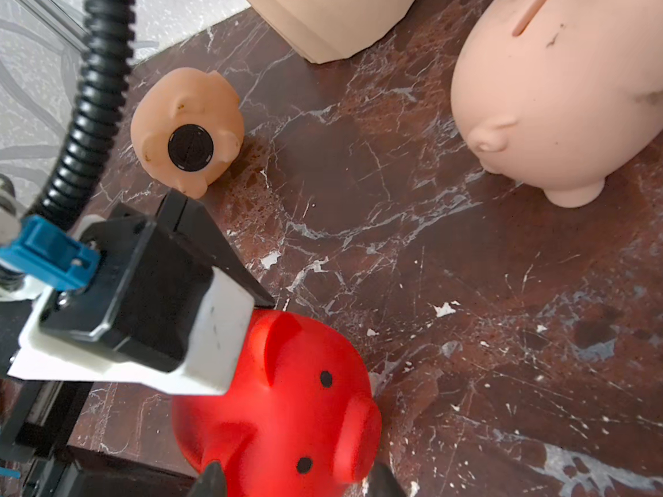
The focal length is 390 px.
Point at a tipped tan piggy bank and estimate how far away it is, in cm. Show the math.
Pixel: (185, 140)
Edges: (150, 175), (227, 81)
Span in pixels = √((227 − 150)² + (175 − 81)²) = 122 px
Physical span ≈ 11.6 cm
Distance from the camera = focal length × physical span ÷ span in pixels = 390 × 11.6 ÷ 122 = 37.1 cm
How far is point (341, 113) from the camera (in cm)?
36.9
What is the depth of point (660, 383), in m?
0.178
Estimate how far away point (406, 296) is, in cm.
26.4
